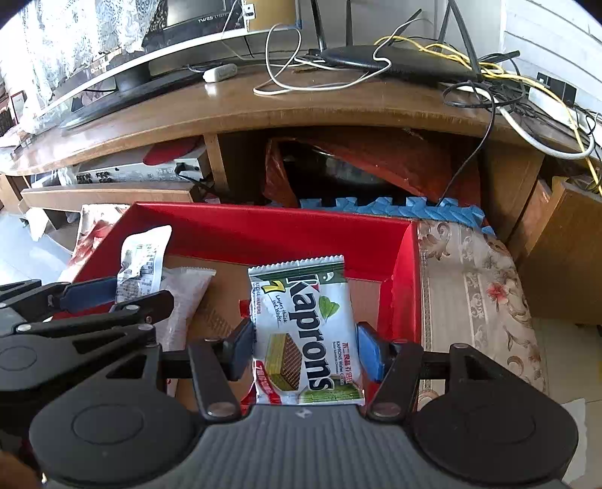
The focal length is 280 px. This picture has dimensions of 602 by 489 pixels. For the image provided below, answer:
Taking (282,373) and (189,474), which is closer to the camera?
(189,474)

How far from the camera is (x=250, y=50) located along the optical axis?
53.3cm

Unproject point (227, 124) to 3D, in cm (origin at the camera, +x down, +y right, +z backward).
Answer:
(-13.6, -7.6, -24.9)

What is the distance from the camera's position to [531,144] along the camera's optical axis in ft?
0.667

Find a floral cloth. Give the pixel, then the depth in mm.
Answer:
(474, 286), 238 mm

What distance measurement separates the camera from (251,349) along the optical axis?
124 millimetres

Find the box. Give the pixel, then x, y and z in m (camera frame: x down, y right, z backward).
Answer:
(286,233), at (-0.024, -0.015, -0.244)

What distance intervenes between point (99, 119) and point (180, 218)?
0.404m

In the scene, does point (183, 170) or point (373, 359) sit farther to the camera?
point (183, 170)

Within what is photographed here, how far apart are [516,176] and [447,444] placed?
41.8 cm

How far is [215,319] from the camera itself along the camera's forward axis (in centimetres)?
24.1

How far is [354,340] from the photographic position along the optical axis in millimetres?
134

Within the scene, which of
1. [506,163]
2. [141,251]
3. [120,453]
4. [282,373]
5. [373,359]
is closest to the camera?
[120,453]

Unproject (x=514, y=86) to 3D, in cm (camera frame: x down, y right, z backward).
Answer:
(-25.0, 30.0, -25.4)

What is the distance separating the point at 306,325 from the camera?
5.38 inches

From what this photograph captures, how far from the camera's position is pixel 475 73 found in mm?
278

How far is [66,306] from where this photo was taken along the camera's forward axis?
0.418ft

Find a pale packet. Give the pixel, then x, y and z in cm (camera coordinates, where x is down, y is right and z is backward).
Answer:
[184, 297], at (3.1, -10.3, -22.7)

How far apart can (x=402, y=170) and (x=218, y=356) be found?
0.322 metres

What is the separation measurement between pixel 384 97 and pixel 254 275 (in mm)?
232
